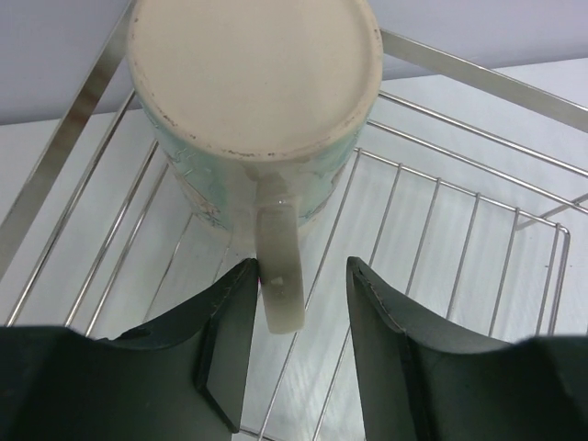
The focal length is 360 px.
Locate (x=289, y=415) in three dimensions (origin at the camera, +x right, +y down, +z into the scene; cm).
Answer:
(-0.6, 12.7, 23.2)

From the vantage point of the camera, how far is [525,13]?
0.252 metres

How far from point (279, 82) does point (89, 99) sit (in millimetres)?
102

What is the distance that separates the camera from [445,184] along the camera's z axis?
27.0cm

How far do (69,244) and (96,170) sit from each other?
0.055 m

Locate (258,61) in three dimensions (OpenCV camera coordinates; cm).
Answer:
(-1.2, -4.8, 10.7)

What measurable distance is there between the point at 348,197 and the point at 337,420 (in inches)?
6.00

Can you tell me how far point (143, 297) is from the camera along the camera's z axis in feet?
0.792

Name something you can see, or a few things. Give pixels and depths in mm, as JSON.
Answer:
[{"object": "cream mug", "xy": [253, 73], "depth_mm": 107}]

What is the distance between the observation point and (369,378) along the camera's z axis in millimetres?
98

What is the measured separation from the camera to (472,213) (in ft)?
0.885

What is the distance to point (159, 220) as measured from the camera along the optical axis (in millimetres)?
252

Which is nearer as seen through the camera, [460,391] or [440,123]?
[460,391]

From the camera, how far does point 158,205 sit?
0.254m

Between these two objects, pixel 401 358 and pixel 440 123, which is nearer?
pixel 401 358

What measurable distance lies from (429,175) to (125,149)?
0.225m

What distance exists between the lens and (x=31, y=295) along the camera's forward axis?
23.5cm

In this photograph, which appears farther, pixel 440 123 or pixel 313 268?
pixel 440 123
